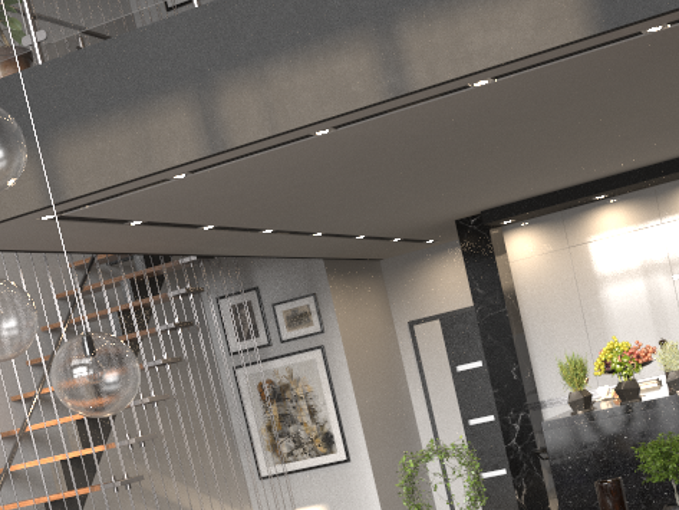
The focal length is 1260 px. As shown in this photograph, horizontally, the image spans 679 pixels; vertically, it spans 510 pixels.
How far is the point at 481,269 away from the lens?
383 inches

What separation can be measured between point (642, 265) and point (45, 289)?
14.3 feet

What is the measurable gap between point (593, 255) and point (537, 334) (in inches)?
29.7

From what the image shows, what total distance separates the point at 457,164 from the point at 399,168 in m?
0.43

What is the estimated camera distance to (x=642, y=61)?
220 inches

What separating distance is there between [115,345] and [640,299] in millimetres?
6680

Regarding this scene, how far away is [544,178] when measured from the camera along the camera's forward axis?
8.61m

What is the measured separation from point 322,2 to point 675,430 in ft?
9.03

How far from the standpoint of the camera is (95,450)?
7.60 meters

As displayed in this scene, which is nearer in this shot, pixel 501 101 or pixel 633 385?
pixel 501 101

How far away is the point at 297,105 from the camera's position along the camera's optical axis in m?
5.46

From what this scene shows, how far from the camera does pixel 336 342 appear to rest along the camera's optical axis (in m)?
10.4

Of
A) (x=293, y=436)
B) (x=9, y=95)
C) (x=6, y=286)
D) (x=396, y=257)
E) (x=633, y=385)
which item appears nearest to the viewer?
(x=6, y=286)

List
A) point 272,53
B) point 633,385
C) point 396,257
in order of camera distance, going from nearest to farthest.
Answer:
point 272,53 → point 633,385 → point 396,257

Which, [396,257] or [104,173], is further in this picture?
[396,257]

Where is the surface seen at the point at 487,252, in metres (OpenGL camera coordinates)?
(1.13, 0.02, -9.70)

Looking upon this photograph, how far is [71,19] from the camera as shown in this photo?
19.7 feet

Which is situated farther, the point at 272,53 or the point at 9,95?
the point at 9,95

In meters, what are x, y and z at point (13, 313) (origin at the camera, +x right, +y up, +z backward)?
(-0.90, -0.17, -3.63)

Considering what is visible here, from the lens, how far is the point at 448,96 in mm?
5484

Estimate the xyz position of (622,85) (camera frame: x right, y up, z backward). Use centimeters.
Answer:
(133, 79, -602)

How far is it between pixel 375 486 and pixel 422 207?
2.73 m

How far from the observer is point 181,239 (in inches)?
307
